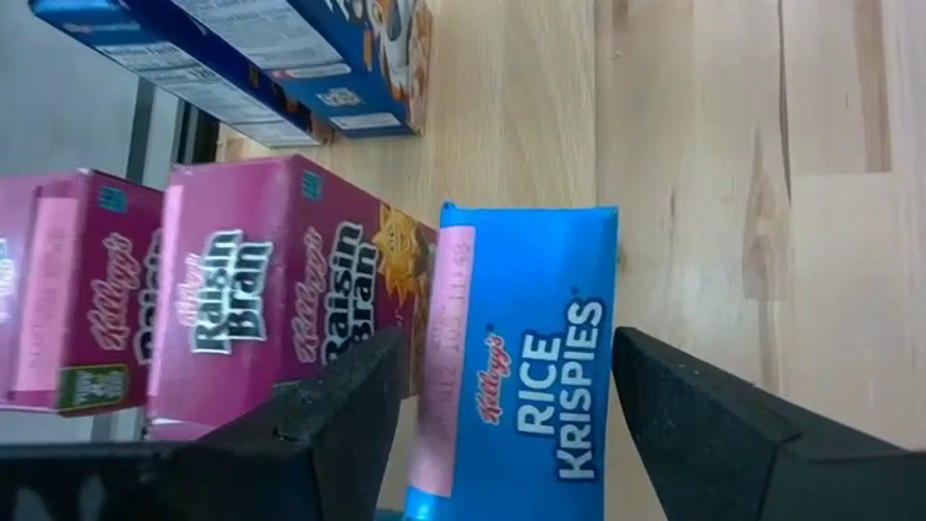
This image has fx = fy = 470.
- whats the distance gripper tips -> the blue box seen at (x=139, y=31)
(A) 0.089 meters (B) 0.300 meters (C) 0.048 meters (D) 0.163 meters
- (D) 0.163 meters
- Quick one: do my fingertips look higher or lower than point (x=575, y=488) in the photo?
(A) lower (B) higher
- (B) higher
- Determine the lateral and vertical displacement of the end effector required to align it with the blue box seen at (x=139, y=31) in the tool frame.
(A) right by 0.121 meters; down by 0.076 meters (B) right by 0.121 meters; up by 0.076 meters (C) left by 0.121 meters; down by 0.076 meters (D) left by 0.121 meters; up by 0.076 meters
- (D) left by 0.121 meters; up by 0.076 meters
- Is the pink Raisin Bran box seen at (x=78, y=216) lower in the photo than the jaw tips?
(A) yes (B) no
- (B) no
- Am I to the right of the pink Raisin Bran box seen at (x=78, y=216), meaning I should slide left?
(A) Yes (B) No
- (A) Yes
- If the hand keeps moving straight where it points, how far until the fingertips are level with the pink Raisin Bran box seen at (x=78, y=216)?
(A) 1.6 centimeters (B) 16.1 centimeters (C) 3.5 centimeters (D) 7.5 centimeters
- (C) 3.5 centimeters
